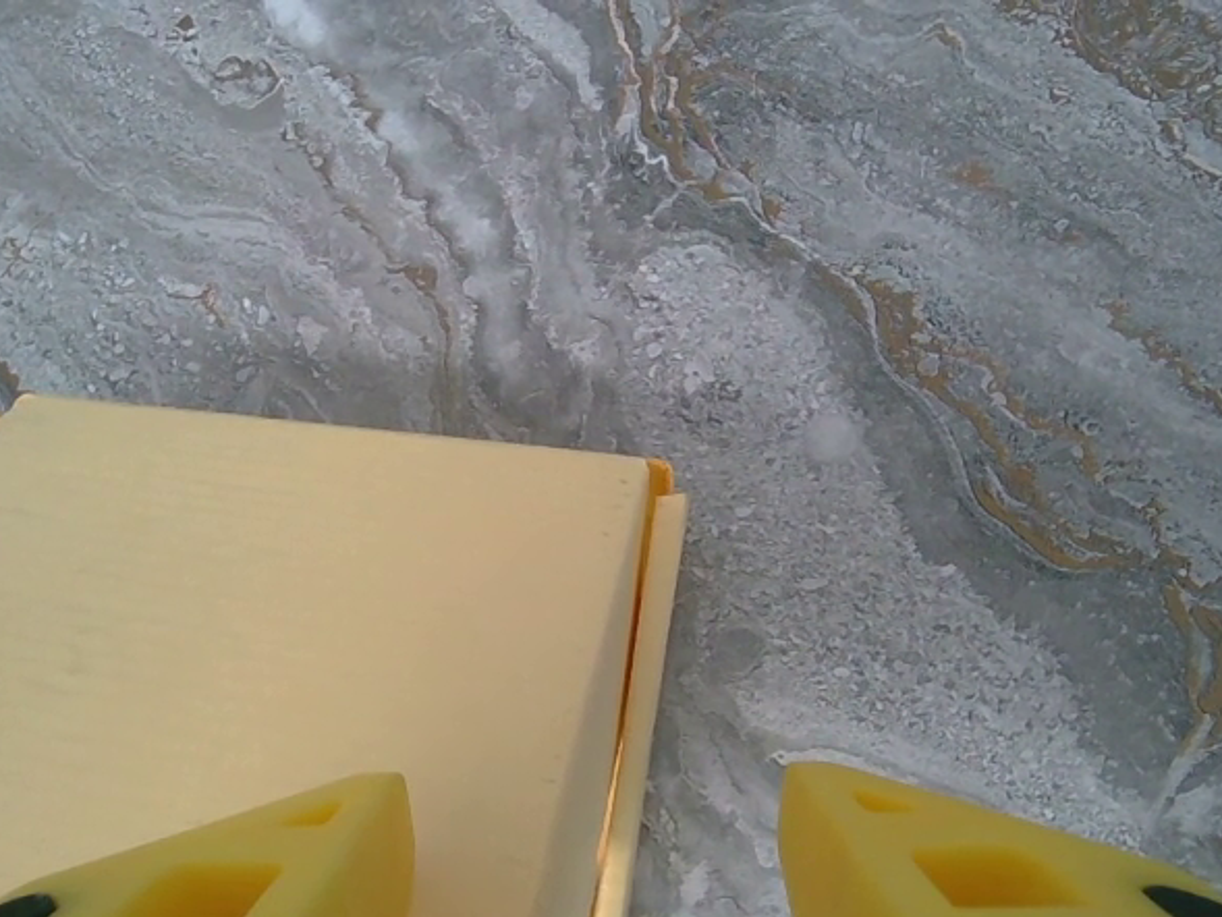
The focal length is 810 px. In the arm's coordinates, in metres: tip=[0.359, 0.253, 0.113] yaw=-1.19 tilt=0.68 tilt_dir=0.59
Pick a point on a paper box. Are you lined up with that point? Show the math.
Paper box: pixel (272, 623)
Where the gripper would land, going straight down: (661, 745)
Gap right in the image: about -0.055 m
Gap up in the image: about 0.024 m
Image right, in the arm's axes = (cos(yaw), sin(yaw)) = (cos(-1.19), sin(-1.19)) = (0.372, -0.928)
Image up, in the arm's axes = (-sin(yaw), cos(yaw)) = (0.928, 0.372)
Move = gap right * image right + gap up * image up = -0.055 * (0.372, -0.928) + 0.024 * (0.928, 0.372) = (0.002, 0.060) m
Target = tip + move = (0.359, 0.253) + (0.002, 0.060) = (0.361, 0.313) m
Length of the move = sqrt(0.002^2 + 0.060^2) = 0.060 m
Lined up (within 0.02 m)? 0.060 >= 0.02, so no
